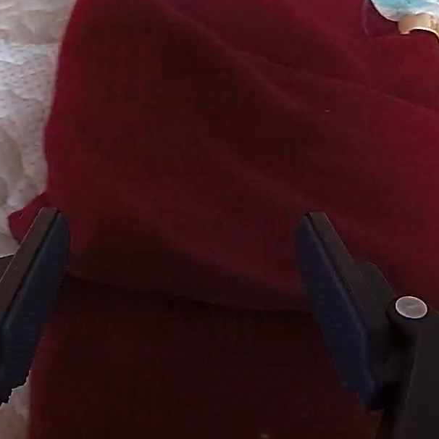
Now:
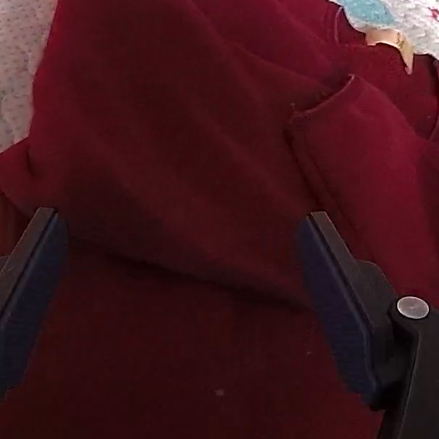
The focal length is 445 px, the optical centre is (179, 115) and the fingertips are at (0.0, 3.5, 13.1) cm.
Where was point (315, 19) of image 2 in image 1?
[342, 17]
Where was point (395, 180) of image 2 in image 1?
out of view
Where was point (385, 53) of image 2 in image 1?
[421, 40]
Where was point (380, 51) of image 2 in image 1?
[416, 37]
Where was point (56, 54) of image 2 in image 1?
[62, 101]
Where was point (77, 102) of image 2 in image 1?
[90, 150]
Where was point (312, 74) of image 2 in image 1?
[345, 75]
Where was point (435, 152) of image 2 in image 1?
out of view
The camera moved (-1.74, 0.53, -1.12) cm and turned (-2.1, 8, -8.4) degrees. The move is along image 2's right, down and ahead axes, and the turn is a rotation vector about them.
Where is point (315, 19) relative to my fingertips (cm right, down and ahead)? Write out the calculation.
Match in image 1: (342, 17)
Lens distortion: too large to triangulate
Estimated depth ≈ 27.5 cm
Right of the camera ≈ 8.8 cm
Down from the camera ≈ -6.2 cm
From the fingertips = (right, down, depth) - fingertips = (8.8, -6.2, 27.5) - (0.0, 3.5, 13.1) = (8.8, -9.7, 14.4) cm
Between the fingers? no
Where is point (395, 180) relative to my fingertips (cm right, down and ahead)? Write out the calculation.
Match in image 1: out of view, so can't triangulate
Estimated depth ≈ 20.5 cm
Right of the camera ≈ 10.9 cm
Down from the camera ≈ 3.3 cm
From the fingertips = (right, down, depth) - fingertips = (10.9, 3.3, 20.5) - (0.0, 3.5, 13.1) = (10.9, -0.2, 7.4) cm
Between the fingers? no
